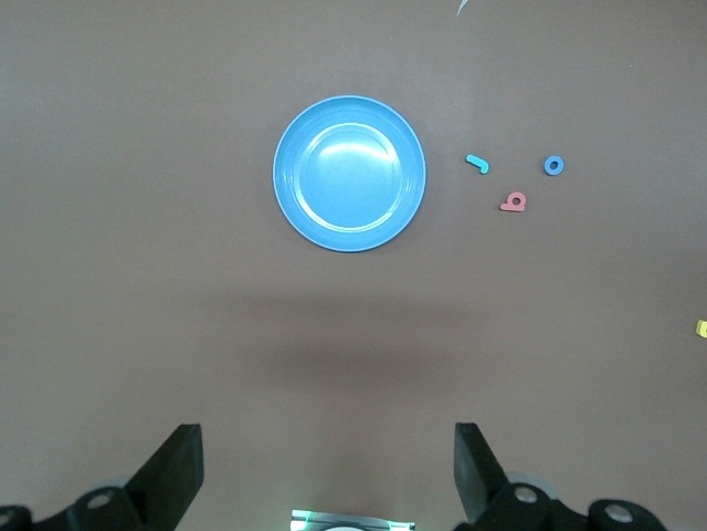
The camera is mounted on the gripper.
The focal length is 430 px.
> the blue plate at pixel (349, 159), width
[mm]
Approximately 197 millimetres.
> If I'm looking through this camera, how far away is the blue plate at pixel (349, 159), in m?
About 0.566 metres.
